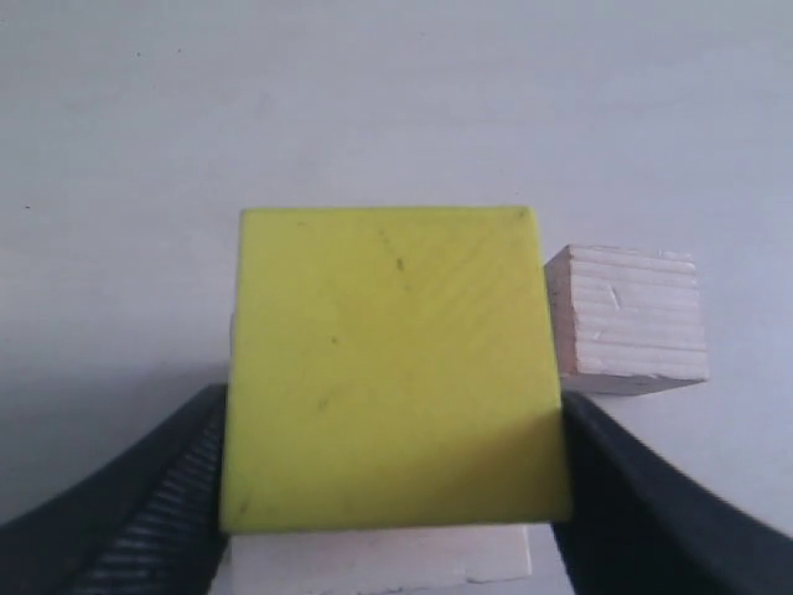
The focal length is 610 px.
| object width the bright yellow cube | 5.3 centimetres |
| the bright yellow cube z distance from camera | 10.0 centimetres |
